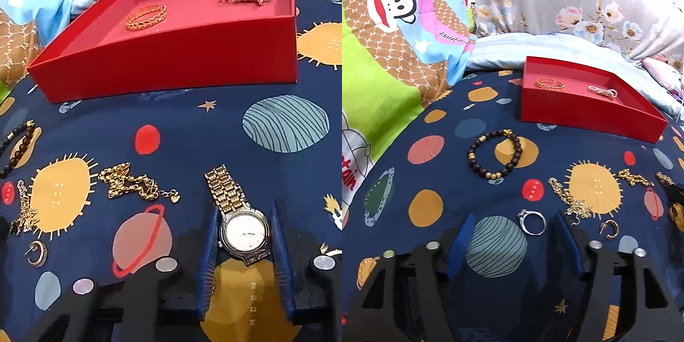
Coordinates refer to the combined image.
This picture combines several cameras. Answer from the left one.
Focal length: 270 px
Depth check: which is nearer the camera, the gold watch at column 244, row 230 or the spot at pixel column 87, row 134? It's the gold watch at column 244, row 230.
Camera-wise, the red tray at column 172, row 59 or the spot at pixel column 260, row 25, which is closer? The spot at pixel column 260, row 25 is closer to the camera.
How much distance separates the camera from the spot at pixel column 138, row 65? I'd estimate 188 mm.
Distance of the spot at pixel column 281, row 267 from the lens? 74 mm from the camera.
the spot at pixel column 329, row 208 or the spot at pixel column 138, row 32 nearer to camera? Pretty sure it's the spot at pixel column 329, row 208.
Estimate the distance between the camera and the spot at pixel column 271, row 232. Close to 100 mm.
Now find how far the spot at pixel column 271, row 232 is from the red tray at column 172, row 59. My estimate is 129 mm.
